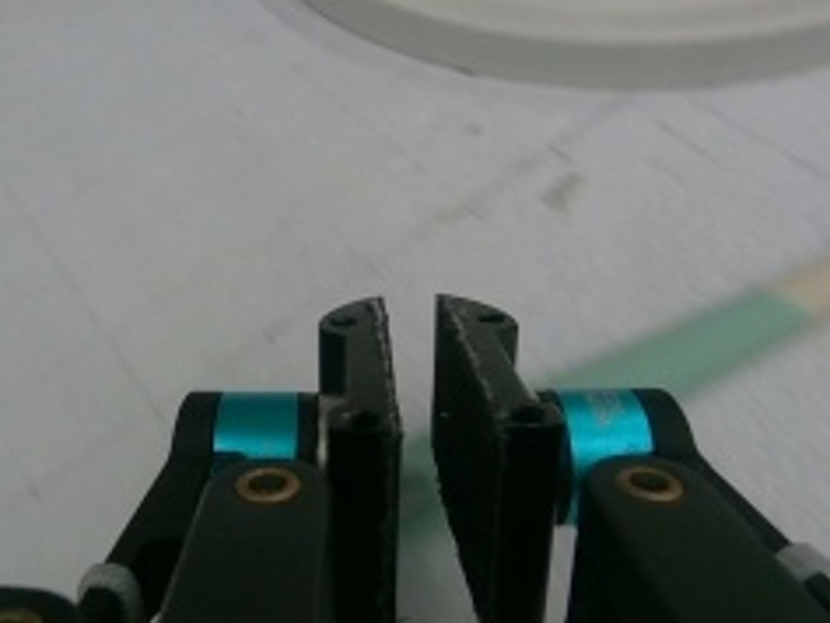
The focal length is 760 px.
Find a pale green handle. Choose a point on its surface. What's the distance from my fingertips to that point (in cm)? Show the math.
Where the fingertips would meet: at (391, 379), depth: about 11.2 cm
Pale green handle: at (712, 344), depth: about 12.7 cm
Forward = object depth - fingertip depth = 12.7 - 11.2 = 1.5 cm
Right of the fingertips: about 5.5 cm
Down from the fingertips: about -0.5 cm
Distance = sqrt(forward^2 + right^2 + down^2) = sqrt(1.5^2 + 5.5^2 + (-0.5)^2) = 5.7 cm
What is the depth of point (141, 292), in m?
0.147
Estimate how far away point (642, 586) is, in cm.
5.8
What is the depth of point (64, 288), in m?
0.150
